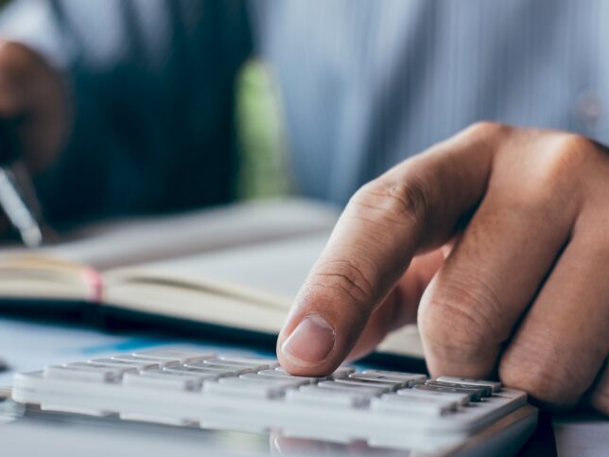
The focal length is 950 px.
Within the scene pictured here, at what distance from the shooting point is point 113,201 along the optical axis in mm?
1324

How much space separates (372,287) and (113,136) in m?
0.96

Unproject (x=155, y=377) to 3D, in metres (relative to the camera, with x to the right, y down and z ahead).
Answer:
(-0.05, 0.05, 0.31)

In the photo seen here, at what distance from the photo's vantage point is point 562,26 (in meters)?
1.03

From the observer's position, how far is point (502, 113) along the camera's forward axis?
1101 millimetres

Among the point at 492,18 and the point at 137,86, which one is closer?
the point at 492,18

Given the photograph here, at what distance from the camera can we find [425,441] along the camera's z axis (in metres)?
0.27

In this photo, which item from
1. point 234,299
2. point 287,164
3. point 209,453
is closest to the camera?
point 209,453

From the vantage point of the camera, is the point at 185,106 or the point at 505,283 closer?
the point at 505,283

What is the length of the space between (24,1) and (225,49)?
1.08 ft

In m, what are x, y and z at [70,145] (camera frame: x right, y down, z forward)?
(-0.31, -0.11, 1.24)

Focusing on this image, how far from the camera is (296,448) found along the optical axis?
0.25 m

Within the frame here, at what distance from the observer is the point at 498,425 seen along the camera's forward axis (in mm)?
315

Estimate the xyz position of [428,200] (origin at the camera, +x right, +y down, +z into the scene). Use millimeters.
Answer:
(53, -12, 410)

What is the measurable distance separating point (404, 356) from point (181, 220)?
49 cm

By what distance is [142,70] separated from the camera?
4.42ft

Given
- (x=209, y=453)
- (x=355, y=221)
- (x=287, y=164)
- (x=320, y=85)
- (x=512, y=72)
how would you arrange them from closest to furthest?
(x=209, y=453), (x=355, y=221), (x=512, y=72), (x=320, y=85), (x=287, y=164)

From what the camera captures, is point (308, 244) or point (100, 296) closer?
point (100, 296)

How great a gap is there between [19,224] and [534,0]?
596mm

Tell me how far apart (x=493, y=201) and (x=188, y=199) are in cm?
106

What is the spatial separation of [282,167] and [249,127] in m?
0.38

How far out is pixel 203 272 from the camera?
0.58 meters

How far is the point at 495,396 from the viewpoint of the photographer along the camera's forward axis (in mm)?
362
